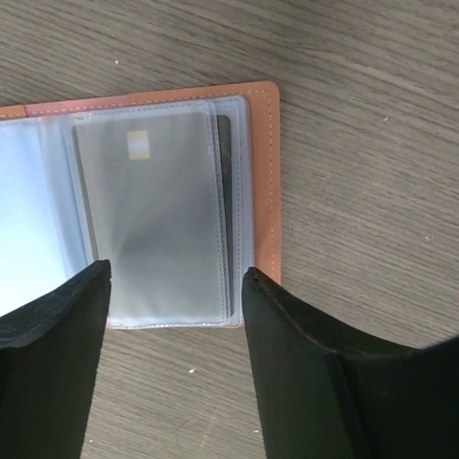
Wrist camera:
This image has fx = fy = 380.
Projected onto the approach axis, the distance from the fingertips to the grey credit card at (152, 220) comes to 0.7 in.
